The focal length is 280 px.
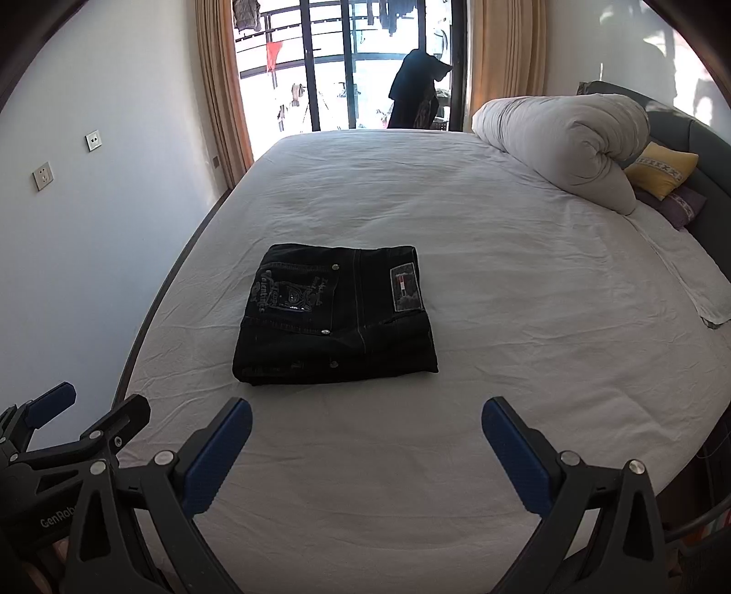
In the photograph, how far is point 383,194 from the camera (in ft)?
2.208

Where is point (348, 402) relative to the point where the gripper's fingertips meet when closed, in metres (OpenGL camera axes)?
(-0.023, -0.063, -0.181)

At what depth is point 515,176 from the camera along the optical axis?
0.855 metres

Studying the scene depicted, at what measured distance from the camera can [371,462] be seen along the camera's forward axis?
10.36 inches

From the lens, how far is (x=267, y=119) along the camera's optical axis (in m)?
2.150

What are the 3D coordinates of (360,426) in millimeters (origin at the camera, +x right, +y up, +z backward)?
(-8, -122, -290)

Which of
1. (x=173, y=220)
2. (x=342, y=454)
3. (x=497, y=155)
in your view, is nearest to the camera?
(x=342, y=454)

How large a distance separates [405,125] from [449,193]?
144.9 cm

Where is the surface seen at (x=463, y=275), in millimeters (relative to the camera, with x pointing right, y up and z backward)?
(166, 70, -467)

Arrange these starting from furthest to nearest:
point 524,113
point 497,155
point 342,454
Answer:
point 497,155 → point 524,113 → point 342,454

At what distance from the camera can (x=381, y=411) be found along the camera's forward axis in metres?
0.302

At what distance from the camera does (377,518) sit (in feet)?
0.732

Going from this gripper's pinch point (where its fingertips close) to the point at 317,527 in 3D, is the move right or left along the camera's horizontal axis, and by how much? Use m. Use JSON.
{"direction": "left", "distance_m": 0.050}

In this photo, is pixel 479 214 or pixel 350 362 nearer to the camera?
pixel 350 362

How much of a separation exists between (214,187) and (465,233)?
2088 mm

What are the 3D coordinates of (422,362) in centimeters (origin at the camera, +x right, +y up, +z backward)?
(6.6, -5.6, -32.9)

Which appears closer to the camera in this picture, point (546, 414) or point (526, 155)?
point (546, 414)

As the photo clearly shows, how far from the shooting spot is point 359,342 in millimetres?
317

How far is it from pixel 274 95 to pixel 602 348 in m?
3.229

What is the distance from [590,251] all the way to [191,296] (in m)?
0.903

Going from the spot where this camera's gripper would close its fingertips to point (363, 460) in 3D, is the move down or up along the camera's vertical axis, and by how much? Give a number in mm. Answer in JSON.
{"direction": "down", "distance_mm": 115}

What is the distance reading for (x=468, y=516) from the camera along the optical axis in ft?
0.715

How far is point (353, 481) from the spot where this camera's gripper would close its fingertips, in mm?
179

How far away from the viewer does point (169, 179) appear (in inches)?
47.60

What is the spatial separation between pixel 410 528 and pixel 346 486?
8.0 centimetres

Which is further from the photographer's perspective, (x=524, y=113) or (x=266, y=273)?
(x=524, y=113)

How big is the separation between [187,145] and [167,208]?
0.493 metres
